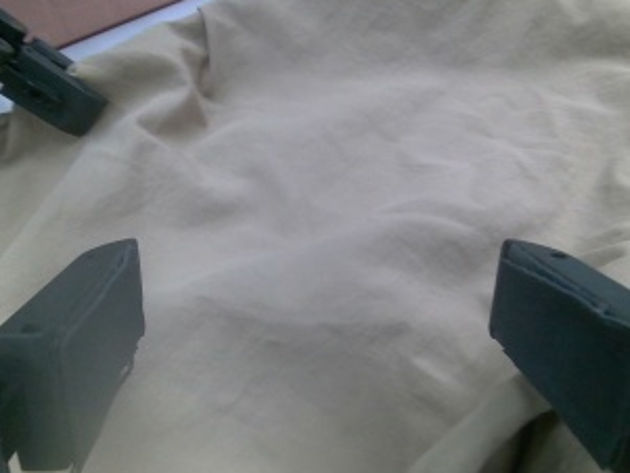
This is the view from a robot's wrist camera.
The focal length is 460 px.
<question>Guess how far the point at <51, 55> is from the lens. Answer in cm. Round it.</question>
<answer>20cm</answer>
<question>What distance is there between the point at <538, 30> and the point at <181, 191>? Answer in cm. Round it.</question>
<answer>21cm</answer>
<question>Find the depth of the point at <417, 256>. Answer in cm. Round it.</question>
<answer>19cm</answer>
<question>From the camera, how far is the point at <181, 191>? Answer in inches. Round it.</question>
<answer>8in</answer>
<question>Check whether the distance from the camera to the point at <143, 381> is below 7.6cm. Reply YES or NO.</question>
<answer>NO</answer>
